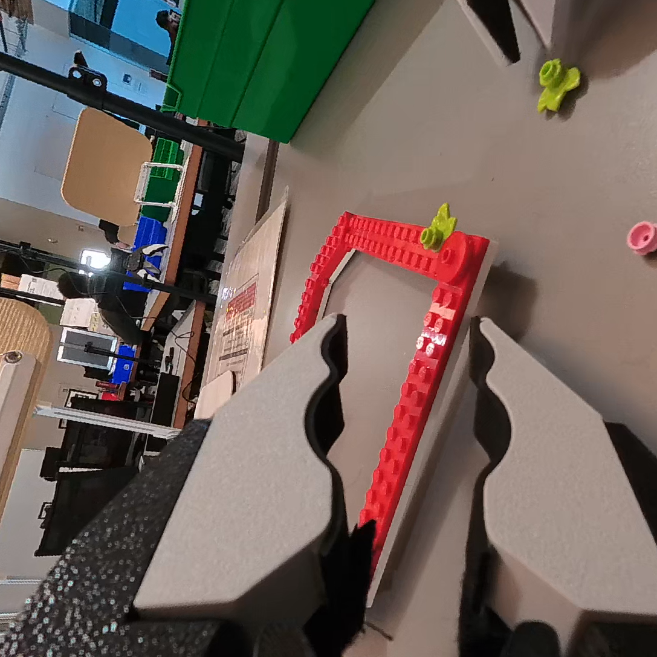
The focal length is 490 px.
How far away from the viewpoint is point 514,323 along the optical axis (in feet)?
0.462

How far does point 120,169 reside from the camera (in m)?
1.906

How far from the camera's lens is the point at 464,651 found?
12.4cm

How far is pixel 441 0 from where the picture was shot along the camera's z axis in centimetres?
24.3

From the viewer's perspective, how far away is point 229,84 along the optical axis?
16.04 inches

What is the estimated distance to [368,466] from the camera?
20.1cm

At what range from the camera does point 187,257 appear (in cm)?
186.1

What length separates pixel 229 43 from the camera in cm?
37.1

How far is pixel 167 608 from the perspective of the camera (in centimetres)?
6.4
